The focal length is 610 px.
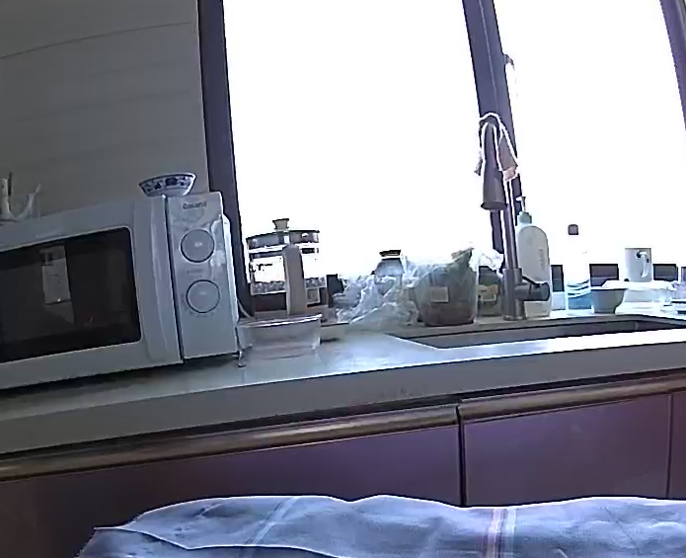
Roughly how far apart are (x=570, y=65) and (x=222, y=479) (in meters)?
1.457

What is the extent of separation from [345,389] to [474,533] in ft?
1.062

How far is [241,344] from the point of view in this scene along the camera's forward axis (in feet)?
3.027

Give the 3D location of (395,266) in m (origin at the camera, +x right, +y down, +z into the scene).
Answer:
(0.109, -0.028, 1.267)

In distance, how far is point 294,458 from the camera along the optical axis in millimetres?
655

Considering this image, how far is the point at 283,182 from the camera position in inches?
54.27

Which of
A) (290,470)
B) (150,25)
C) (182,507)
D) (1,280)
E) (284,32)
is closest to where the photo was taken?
(182,507)

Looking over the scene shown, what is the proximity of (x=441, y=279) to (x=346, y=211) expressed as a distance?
1.041ft

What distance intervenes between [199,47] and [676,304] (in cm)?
124.6

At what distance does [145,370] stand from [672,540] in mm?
727

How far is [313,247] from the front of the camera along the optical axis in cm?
116.2

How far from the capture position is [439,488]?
2.254ft

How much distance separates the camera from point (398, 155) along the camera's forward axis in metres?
1.428

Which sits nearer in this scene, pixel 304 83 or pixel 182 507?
pixel 182 507

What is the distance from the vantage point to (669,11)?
162.9 centimetres

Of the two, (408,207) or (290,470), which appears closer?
(290,470)

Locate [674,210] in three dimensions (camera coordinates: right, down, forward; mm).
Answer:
(969, -254, 1605)

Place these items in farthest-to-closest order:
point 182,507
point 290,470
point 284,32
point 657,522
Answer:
1. point 284,32
2. point 290,470
3. point 182,507
4. point 657,522

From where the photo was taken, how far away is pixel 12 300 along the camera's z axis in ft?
2.613

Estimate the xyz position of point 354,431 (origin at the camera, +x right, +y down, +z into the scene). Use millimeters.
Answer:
(14, 172, 671)

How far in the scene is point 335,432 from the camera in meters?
0.666

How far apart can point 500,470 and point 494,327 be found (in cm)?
51.7

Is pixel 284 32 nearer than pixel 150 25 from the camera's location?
No
